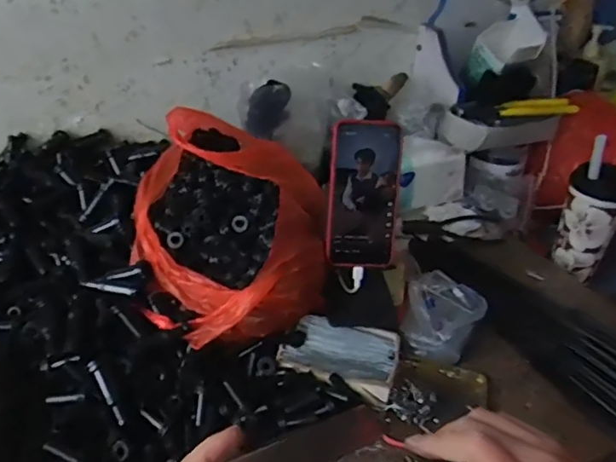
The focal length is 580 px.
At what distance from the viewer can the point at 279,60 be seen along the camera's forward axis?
2.989 feet

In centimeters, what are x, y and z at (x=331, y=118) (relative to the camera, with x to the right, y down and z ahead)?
(3.7, -17.5, 90.0)

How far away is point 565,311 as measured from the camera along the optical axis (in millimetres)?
740

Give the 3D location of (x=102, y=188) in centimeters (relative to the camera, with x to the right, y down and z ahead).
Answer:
(-26.4, -5.4, 73.8)

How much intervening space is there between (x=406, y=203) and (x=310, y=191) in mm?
248

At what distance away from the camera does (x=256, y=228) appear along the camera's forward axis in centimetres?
66.2

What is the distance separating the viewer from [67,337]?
56.6 centimetres

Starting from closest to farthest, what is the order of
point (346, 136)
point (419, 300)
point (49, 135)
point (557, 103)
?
1. point (346, 136)
2. point (419, 300)
3. point (49, 135)
4. point (557, 103)

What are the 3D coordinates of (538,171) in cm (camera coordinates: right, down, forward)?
(40.1, -10.3, 100.4)

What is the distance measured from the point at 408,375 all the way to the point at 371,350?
0.056 metres

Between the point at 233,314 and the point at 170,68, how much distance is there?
0.443 metres

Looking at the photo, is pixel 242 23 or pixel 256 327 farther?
pixel 242 23

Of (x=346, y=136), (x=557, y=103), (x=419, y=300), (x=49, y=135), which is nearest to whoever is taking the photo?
(x=346, y=136)

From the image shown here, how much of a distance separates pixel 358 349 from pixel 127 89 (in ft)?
1.671

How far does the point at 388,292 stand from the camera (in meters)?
0.697

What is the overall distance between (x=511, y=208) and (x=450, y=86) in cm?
24.3

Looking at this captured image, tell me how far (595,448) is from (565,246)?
1.160ft

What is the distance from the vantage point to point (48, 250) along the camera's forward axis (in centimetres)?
70.3

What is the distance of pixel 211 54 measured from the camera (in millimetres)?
883

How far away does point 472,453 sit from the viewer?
299mm

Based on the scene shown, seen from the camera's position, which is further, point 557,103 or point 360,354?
point 557,103

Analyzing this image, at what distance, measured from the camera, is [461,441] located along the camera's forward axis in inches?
11.99

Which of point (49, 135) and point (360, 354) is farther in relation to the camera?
point (49, 135)
